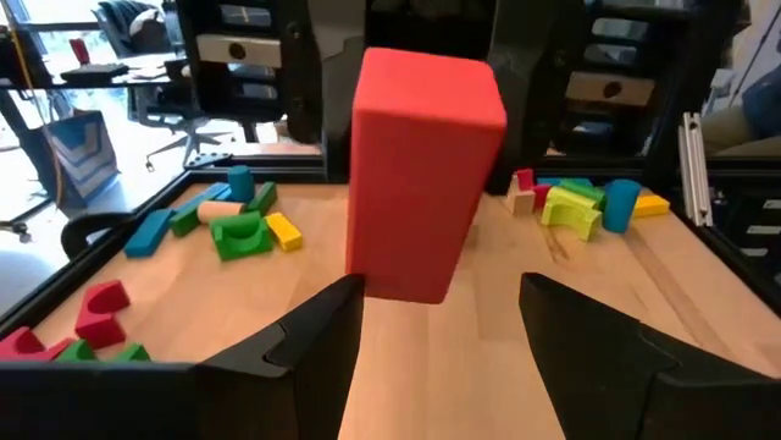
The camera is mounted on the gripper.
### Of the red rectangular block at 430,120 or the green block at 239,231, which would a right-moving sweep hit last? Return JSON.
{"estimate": "the red rectangular block"}

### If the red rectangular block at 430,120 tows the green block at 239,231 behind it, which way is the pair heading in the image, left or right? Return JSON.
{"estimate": "right"}

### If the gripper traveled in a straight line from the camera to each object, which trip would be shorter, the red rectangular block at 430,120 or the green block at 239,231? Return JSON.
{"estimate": "the red rectangular block"}

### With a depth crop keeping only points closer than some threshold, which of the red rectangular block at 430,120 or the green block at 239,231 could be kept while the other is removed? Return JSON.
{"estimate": "the red rectangular block"}

